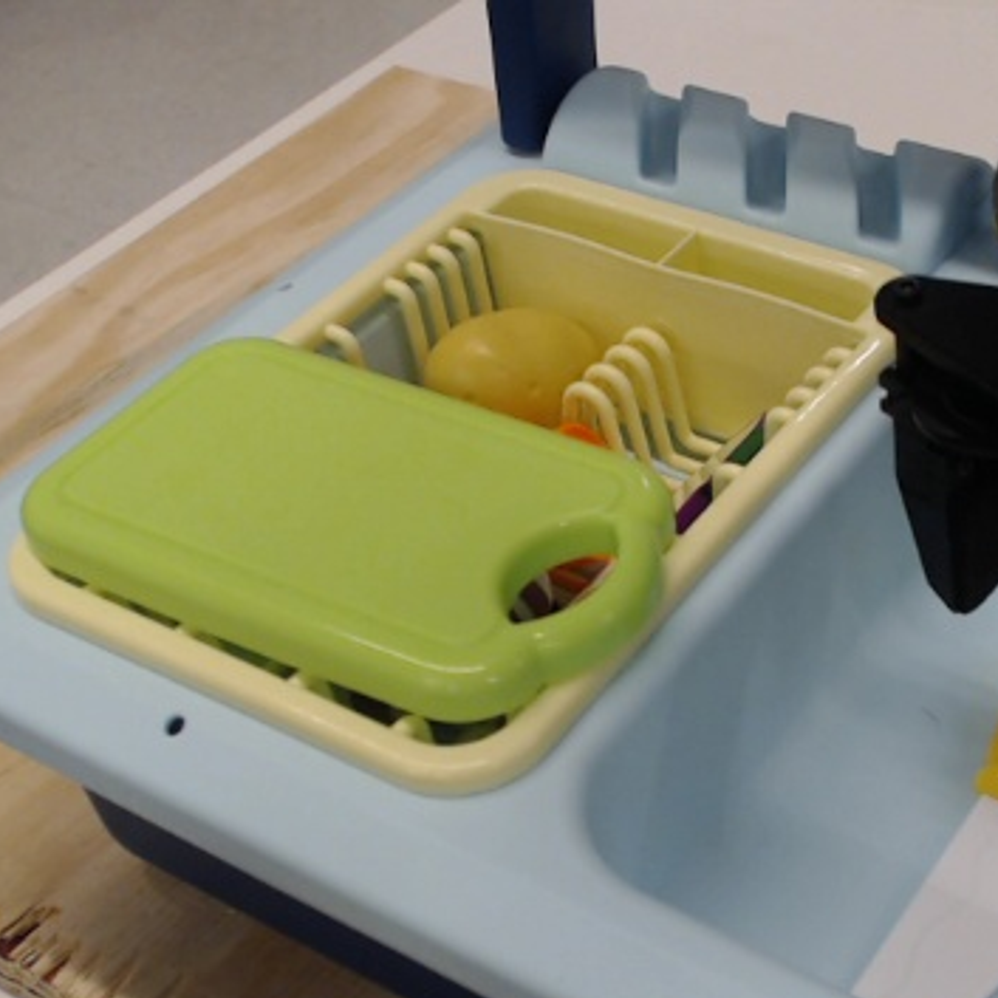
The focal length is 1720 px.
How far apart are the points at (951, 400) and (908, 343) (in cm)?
1.4
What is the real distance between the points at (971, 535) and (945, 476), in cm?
2.2
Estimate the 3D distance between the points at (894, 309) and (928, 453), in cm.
2.7
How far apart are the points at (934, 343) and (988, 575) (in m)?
0.062
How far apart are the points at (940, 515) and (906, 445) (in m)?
0.016
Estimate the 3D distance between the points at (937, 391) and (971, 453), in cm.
1.3
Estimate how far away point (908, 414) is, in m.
0.317
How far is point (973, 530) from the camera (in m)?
0.337
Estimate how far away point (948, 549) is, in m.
0.336
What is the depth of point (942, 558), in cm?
34.0
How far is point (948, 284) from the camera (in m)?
0.315
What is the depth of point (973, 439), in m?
0.317
